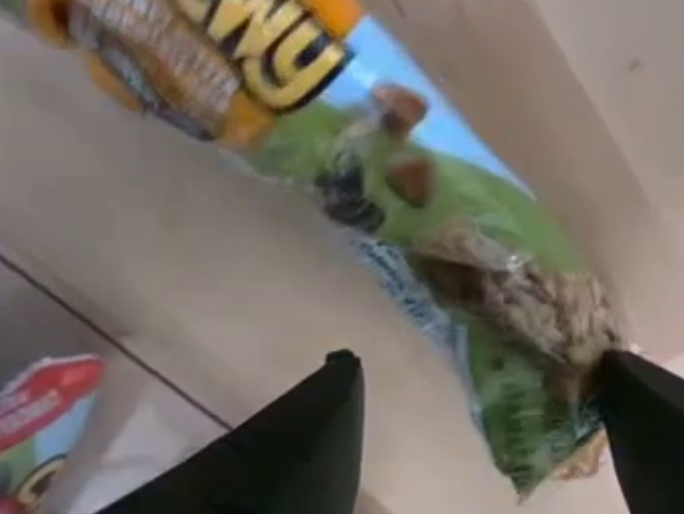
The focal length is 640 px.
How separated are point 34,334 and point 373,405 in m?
0.068

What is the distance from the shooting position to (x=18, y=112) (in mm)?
115

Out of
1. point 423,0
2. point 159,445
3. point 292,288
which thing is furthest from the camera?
point 159,445

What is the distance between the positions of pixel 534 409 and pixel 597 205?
35 millimetres

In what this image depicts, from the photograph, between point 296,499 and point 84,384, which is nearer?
point 296,499

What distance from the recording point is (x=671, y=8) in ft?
0.282

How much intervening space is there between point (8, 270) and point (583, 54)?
109mm

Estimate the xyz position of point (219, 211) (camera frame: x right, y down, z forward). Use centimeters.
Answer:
(-2.1, -0.8, 11.8)

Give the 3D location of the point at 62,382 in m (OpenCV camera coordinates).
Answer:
(-0.054, 0.025, 0.135)

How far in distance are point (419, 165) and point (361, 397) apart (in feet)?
0.124

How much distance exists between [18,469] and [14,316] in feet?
0.095

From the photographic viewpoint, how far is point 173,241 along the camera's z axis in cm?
12.3

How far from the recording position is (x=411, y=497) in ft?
0.484

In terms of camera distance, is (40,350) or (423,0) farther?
(40,350)

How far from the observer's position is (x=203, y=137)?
8.6 centimetres

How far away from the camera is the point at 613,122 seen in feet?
0.313

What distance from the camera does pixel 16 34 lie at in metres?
0.108

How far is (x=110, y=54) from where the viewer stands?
0.266ft

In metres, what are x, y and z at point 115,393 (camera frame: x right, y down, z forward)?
(-0.046, 0.028, 0.140)

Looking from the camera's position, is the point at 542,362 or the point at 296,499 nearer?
the point at 296,499

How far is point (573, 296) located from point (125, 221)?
0.079 m

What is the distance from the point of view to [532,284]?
0.294 ft

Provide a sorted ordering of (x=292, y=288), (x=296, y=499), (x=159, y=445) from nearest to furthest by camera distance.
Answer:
(x=296, y=499) < (x=292, y=288) < (x=159, y=445)
